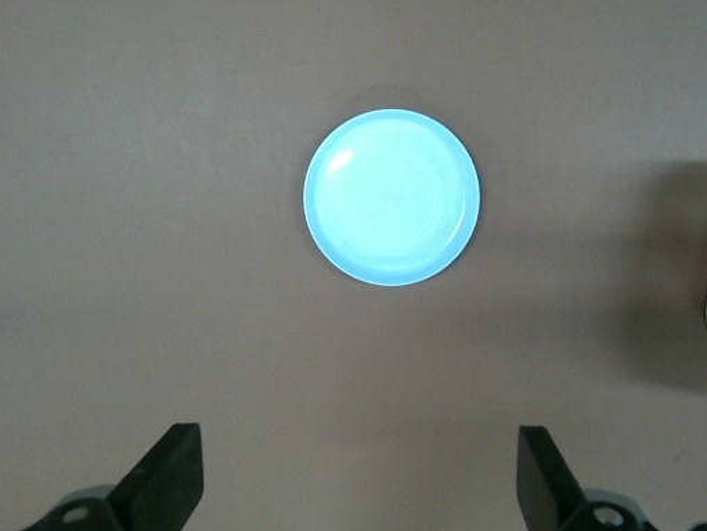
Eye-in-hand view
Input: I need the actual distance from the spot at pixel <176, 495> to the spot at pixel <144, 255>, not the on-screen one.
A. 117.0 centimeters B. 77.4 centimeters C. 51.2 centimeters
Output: C
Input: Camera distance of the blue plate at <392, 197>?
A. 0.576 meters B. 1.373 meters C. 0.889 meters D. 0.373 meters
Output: A
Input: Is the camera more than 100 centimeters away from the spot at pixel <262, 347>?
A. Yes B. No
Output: B
